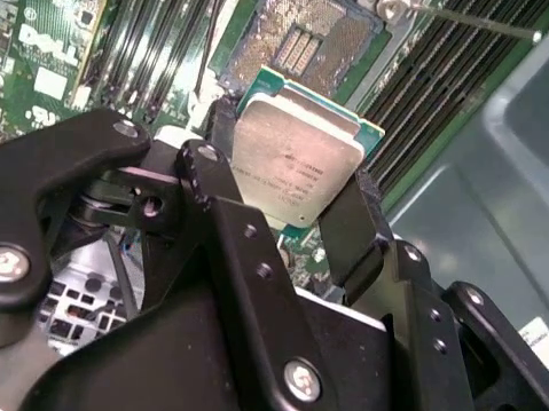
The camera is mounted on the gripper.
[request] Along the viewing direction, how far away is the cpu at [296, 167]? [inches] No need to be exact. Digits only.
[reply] 6
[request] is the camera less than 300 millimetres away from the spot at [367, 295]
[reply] Yes.
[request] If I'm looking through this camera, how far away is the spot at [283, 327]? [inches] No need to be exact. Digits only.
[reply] 3
